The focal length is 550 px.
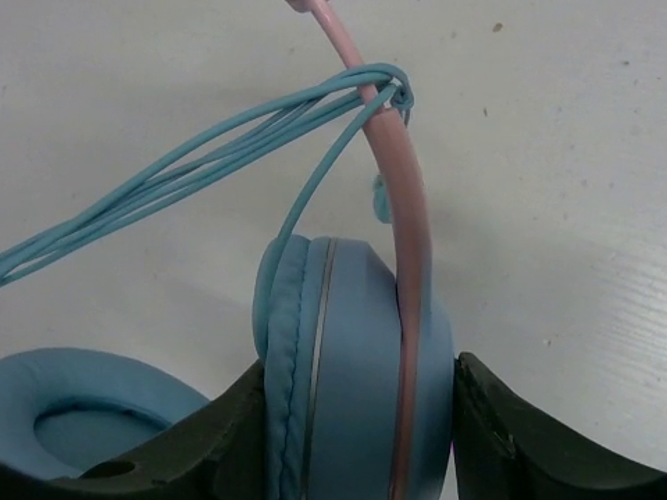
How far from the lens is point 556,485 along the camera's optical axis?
5.8 cm

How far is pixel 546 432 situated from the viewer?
86 millimetres

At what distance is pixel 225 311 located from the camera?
36.3 centimetres

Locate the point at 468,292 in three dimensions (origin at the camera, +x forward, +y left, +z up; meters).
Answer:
(0.296, -0.074, -0.023)

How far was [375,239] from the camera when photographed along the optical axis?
1.057 ft

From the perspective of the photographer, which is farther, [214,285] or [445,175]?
[214,285]

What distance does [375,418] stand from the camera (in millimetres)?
116

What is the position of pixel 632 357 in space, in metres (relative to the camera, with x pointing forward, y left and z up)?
(0.259, -0.148, -0.053)

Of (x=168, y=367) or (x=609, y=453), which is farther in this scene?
(x=168, y=367)

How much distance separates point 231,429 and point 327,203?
0.253 meters

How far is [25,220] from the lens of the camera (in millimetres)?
450

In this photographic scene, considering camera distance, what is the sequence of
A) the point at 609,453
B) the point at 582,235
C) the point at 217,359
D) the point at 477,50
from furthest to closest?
1. the point at 217,359
2. the point at 477,50
3. the point at 582,235
4. the point at 609,453

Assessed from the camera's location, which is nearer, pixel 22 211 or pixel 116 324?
pixel 116 324

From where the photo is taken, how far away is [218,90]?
1.242 ft

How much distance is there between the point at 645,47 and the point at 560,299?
0.133 m

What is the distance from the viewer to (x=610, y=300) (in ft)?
0.872

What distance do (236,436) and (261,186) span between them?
0.913 feet

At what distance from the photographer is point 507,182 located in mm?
292

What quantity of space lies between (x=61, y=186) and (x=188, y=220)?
124 mm

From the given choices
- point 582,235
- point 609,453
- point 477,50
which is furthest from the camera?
point 477,50

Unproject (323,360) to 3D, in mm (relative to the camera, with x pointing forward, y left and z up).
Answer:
(115, 2, -23)

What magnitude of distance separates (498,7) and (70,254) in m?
0.342

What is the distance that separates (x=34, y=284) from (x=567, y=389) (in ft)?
1.292
